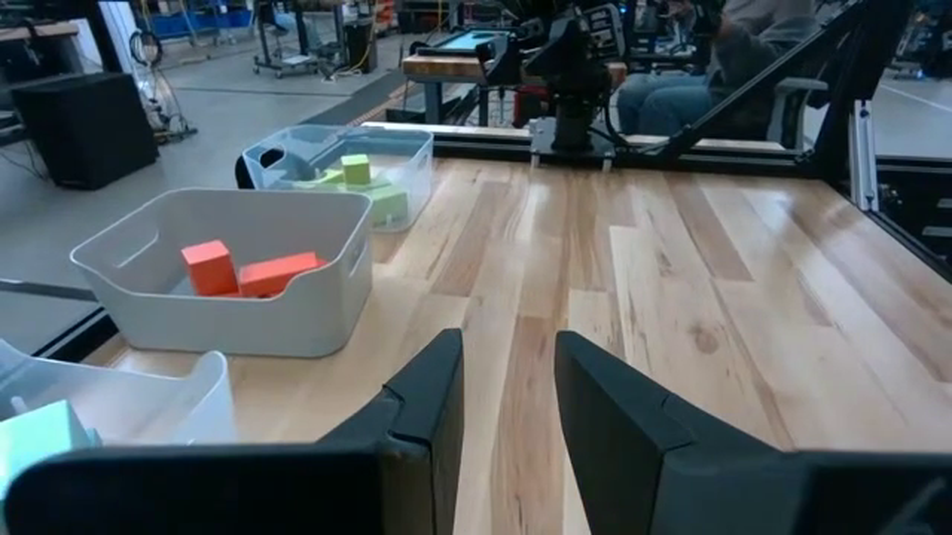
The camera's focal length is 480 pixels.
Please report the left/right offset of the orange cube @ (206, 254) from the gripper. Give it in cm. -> left by 22.0 centimeters
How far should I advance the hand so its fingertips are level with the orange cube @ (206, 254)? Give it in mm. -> approximately 251 millimeters
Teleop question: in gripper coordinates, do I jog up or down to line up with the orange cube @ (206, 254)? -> down
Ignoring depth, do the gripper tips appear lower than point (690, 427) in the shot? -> no
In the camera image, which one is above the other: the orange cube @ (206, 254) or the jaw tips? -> the orange cube @ (206, 254)
